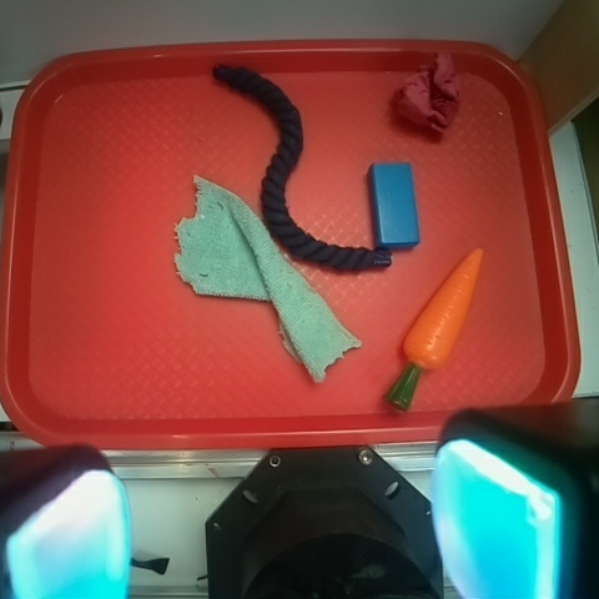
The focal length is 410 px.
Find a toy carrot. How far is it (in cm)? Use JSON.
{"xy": [442, 322], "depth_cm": 28.2}
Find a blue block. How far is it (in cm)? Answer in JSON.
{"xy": [394, 204], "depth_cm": 29.1}
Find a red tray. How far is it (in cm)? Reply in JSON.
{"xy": [105, 376], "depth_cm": 28.6}
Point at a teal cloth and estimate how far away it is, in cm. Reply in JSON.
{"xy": [256, 268], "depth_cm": 29.3}
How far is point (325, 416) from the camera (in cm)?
28.5
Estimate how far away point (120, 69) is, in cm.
30.9
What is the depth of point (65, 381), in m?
0.286
